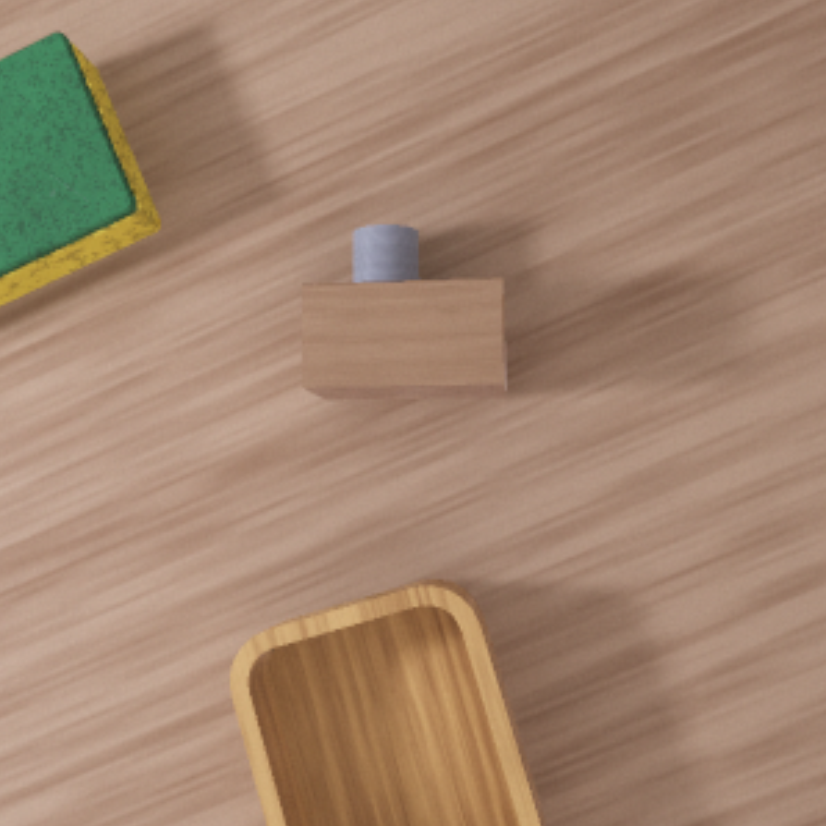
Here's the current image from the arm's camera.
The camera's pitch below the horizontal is 83°.
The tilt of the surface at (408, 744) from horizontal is 0°.
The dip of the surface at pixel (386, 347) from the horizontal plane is 0°.
